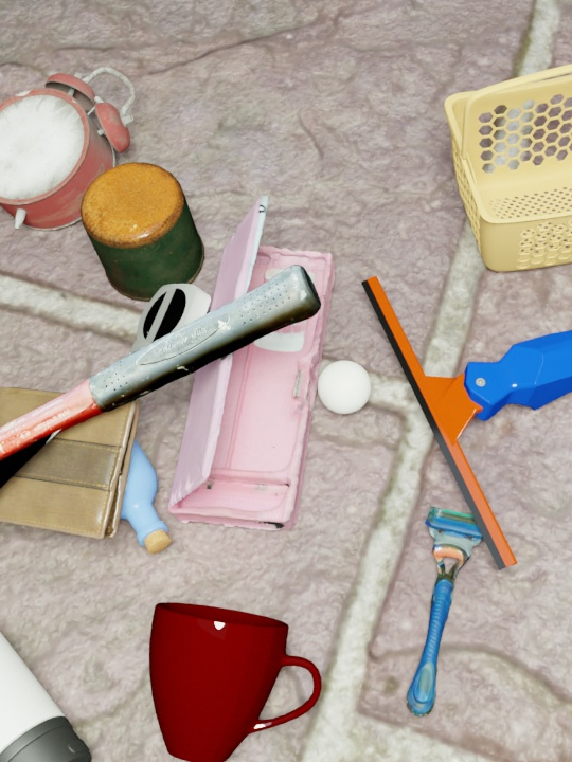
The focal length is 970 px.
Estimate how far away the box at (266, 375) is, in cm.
70.8
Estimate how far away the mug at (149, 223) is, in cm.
78.6
